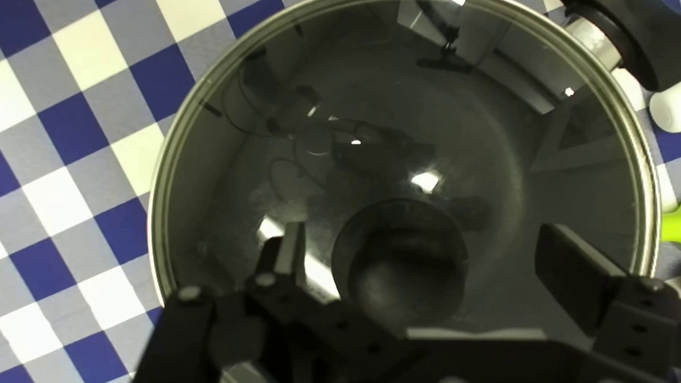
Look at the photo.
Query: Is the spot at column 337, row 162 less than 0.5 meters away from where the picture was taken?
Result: Yep.
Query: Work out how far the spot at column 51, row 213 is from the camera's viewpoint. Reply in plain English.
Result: About 0.330 meters from the camera.
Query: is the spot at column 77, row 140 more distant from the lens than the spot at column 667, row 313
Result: Yep.
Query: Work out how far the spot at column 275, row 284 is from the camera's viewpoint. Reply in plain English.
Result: Close to 0.115 meters.
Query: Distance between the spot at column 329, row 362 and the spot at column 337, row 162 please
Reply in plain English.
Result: 0.206 meters or so.
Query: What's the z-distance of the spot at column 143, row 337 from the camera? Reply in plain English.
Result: Looks like 0.350 meters.
